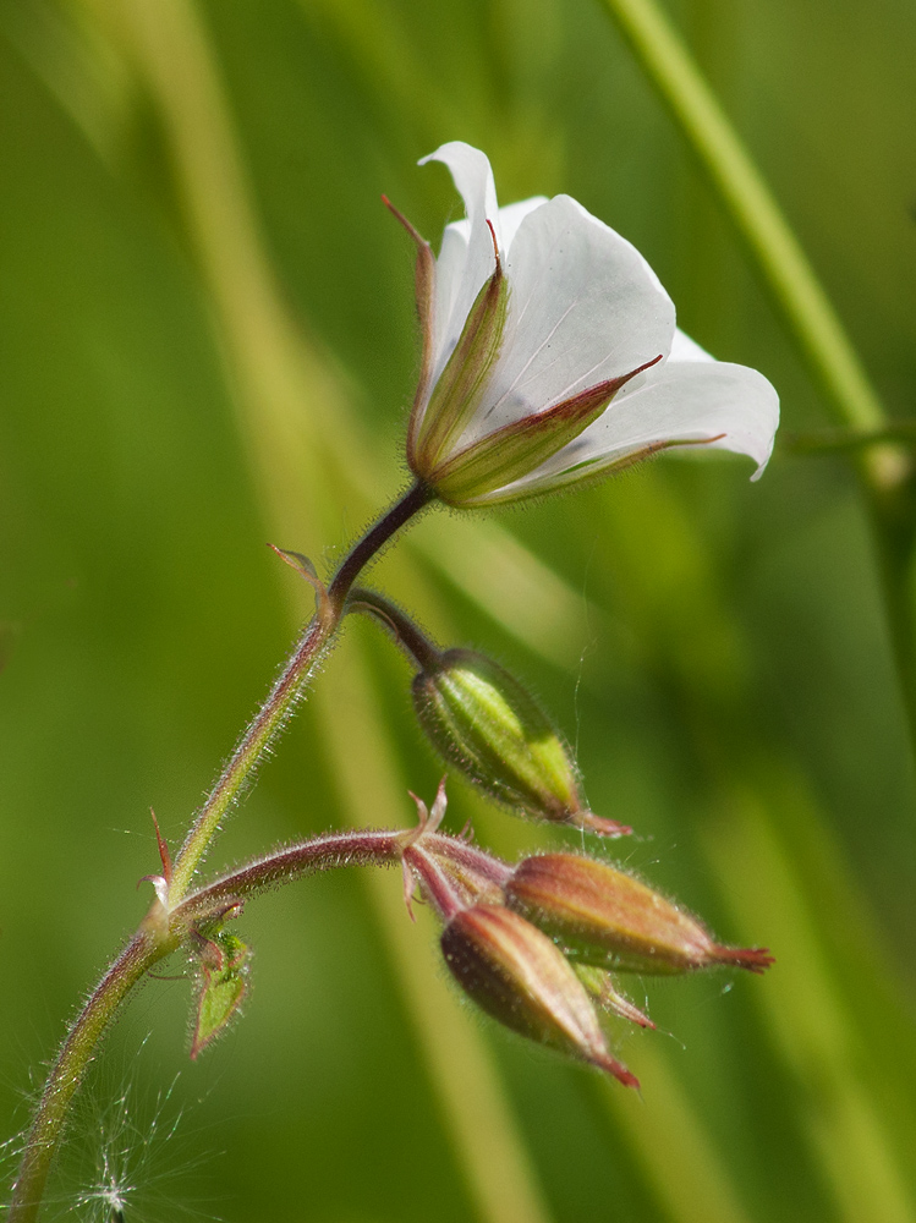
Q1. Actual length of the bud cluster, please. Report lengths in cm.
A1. 1.6cm.

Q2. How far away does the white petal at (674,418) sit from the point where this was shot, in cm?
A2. 8.8cm.

